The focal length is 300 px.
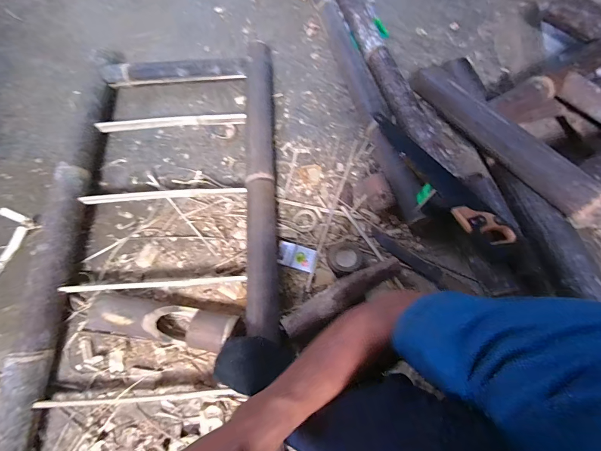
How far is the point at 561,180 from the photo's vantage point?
0.601 metres

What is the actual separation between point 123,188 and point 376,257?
67.8 centimetres

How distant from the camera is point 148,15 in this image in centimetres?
101.2

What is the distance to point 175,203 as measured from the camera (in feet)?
2.569

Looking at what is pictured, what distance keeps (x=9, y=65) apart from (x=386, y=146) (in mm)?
1172

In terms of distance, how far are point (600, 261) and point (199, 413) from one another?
0.953 m

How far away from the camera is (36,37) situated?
97.6 cm

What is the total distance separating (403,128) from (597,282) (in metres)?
0.526

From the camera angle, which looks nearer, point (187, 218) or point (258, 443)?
point (258, 443)

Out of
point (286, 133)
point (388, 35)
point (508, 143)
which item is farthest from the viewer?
point (388, 35)

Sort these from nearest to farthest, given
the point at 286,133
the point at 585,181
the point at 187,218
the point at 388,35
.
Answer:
the point at 585,181 → the point at 187,218 → the point at 286,133 → the point at 388,35

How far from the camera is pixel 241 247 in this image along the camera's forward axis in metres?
0.743

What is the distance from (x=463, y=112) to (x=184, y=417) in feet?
2.966

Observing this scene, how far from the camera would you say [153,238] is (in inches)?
29.60

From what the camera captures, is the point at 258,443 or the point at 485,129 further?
the point at 485,129

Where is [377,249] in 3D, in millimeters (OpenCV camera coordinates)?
(187, 59, 732)

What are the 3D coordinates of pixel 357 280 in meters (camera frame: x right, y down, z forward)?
(0.123, 0.119, 0.654)

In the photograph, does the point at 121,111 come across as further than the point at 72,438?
Yes

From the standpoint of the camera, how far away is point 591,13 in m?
0.750

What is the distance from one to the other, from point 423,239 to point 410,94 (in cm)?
38.8

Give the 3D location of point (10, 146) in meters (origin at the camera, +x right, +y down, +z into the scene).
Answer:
(-0.806, -0.218, 0.837)

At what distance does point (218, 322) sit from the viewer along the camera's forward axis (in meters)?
0.620

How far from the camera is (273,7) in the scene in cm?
104.7
